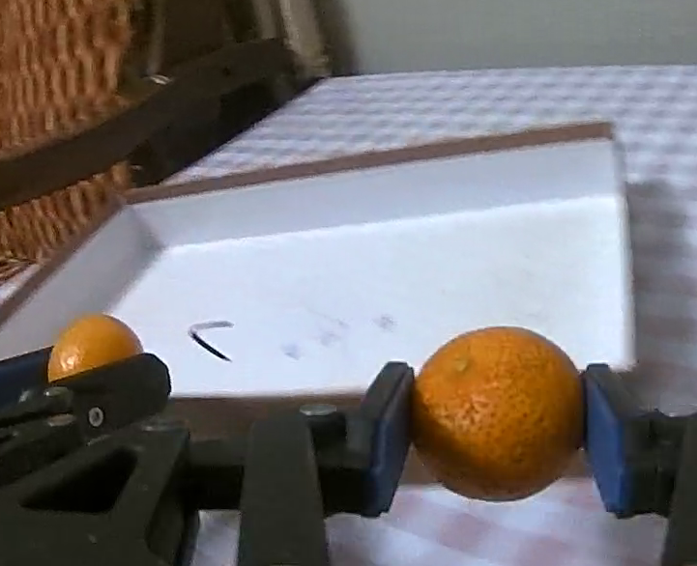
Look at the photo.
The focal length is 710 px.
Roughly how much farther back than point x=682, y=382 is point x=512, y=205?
About 15.4 centimeters.
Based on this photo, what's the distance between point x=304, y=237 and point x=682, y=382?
About 25.9 centimeters.
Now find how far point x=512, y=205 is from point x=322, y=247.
About 11.4 centimeters.
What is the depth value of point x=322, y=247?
About 42.7 centimeters.
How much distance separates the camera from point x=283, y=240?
About 45.0 centimeters.
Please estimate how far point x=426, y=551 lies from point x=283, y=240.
About 26.5 centimeters.
